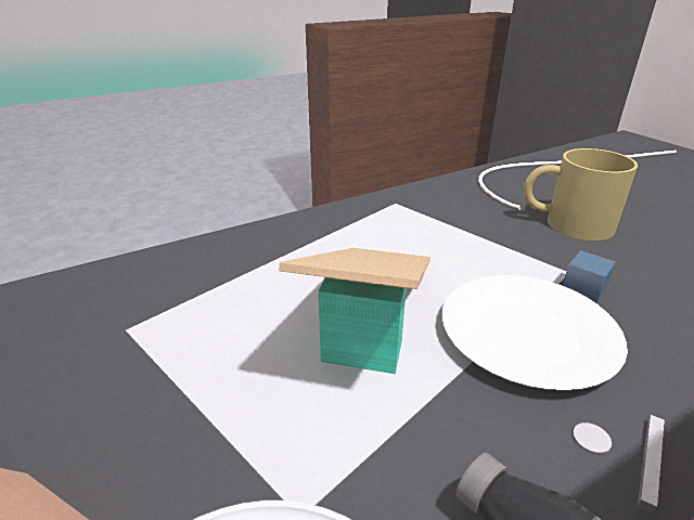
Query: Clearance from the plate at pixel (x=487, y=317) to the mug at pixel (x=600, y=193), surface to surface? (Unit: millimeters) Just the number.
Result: 130
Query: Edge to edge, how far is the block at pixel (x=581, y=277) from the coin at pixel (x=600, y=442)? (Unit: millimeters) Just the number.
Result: 149
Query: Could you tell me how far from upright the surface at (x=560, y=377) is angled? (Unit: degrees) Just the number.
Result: 77
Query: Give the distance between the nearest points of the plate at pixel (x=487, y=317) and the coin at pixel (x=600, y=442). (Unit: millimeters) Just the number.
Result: 23
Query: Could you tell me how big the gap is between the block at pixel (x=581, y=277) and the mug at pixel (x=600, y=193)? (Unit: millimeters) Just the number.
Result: 88
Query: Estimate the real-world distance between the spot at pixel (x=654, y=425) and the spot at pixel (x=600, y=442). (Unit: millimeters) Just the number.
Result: 41
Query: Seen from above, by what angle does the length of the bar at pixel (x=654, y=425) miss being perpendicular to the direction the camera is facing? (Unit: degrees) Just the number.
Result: 58
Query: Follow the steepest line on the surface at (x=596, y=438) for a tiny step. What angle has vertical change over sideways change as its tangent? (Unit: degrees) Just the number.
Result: 0
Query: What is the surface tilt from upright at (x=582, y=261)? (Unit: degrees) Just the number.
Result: 89
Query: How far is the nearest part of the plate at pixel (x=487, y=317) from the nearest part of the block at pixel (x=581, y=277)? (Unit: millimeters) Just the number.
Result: 11
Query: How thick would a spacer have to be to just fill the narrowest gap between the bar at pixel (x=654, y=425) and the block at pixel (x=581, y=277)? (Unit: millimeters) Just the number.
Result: 134
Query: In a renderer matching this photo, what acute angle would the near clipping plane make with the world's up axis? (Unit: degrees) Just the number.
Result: 32
